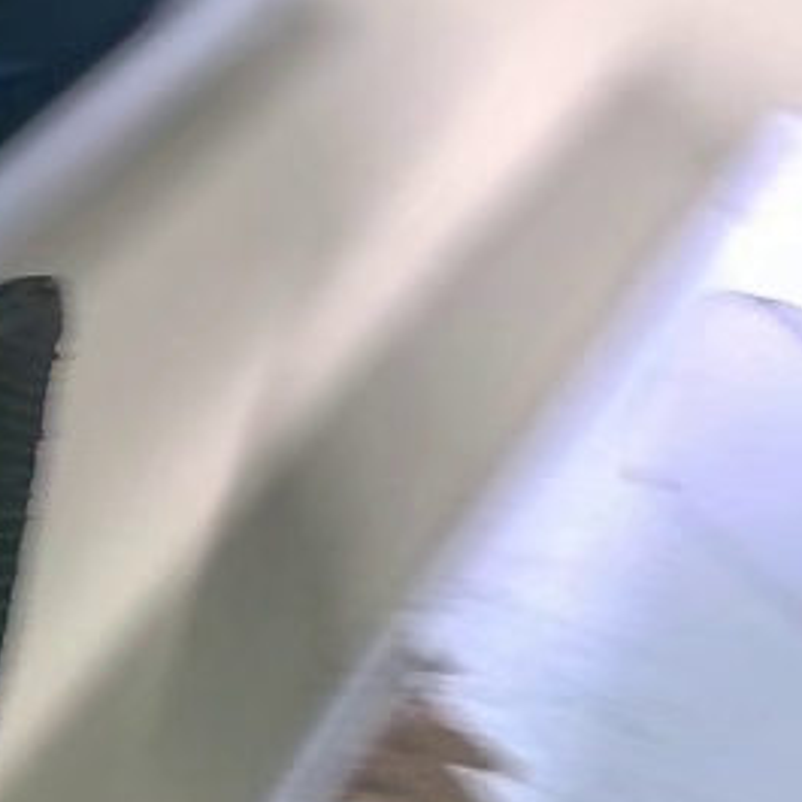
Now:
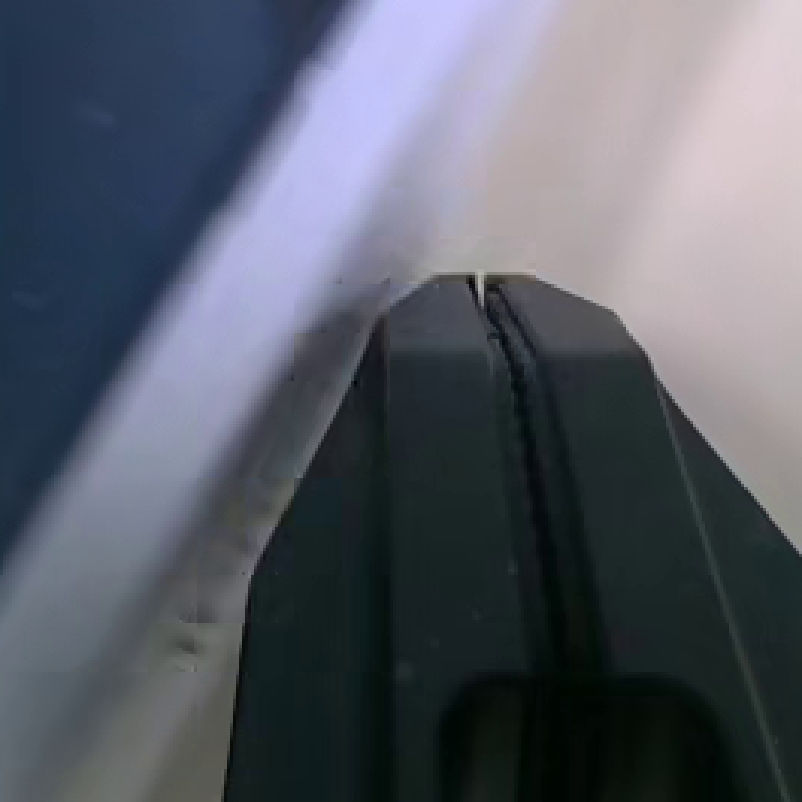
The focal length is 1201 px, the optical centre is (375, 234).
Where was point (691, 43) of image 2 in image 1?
[336, 192]
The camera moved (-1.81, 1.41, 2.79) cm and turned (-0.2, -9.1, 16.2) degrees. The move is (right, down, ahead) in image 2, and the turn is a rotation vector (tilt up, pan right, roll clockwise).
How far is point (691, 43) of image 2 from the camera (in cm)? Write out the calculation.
Same point in image 1: (336, 192)
Lens distortion: small
Without the rotation = (336, 192) rotated by (0.2, 9.1, -16.2) degrees = (514, 173)
Shift in x = 514 - 691 = -177 px
Pixels from centre = 514 - 375 = 139 px
Depth = (focal length * move right - pixels from centre * move ahead) / shift = (1201 * (-1.81) - 139 * 2.79) / (-177) = (-2173.81 - 387.81) / (-177) = -2561.62 / (-177) = 14.5 cm
